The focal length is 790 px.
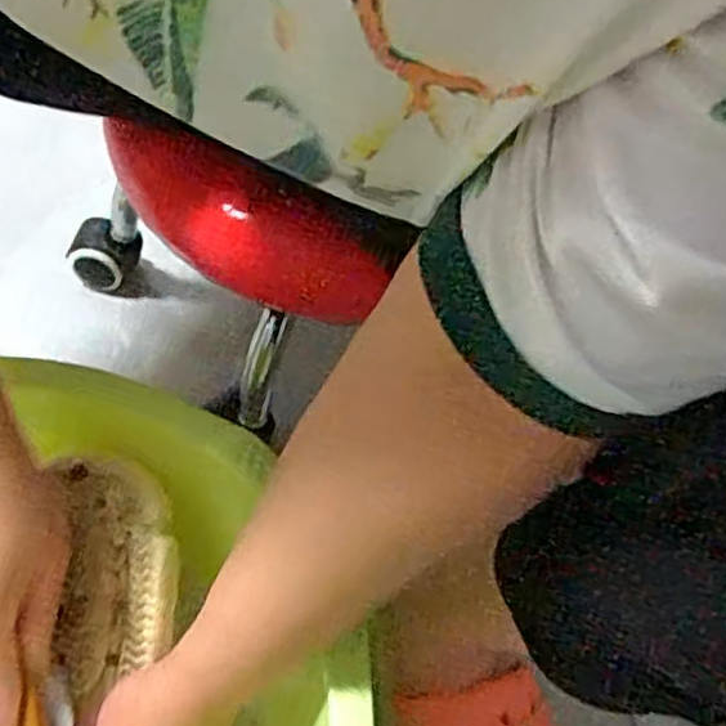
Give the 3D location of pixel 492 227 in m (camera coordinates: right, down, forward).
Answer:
(0.029, -0.033, 0.213)

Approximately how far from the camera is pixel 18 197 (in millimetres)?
684

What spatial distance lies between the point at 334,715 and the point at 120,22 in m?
0.297

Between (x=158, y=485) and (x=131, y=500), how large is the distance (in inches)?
0.68

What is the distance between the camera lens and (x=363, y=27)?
0.618 ft

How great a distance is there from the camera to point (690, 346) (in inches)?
7.87

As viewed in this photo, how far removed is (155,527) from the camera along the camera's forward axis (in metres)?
0.417

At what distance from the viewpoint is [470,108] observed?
212mm

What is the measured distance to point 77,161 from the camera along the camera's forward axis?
0.715m

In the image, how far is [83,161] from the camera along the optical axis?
718mm

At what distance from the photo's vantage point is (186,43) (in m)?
0.247

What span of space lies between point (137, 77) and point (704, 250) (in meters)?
0.182

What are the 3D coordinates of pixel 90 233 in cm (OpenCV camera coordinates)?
(-23.2, -10.5, 63.7)

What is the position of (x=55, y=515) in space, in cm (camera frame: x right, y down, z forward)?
(-15.3, 7.5, 35.8)

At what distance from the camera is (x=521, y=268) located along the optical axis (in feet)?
0.679
